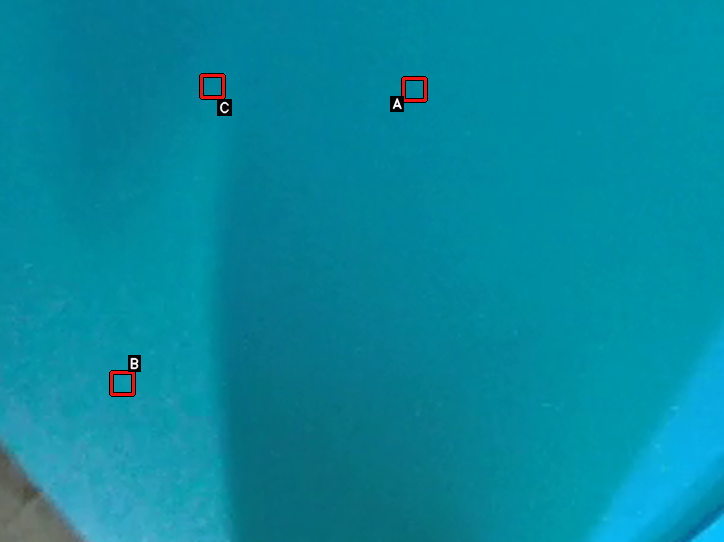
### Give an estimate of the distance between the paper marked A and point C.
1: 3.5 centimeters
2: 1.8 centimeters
2: 1.8 centimeters

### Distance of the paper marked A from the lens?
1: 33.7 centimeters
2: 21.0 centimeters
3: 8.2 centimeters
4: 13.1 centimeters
3: 8.2 centimeters

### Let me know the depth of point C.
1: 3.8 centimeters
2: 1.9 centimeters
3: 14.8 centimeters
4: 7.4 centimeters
4: 7.4 centimeters

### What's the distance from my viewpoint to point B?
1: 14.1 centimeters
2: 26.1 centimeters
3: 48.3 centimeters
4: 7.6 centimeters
4: 7.6 centimeters

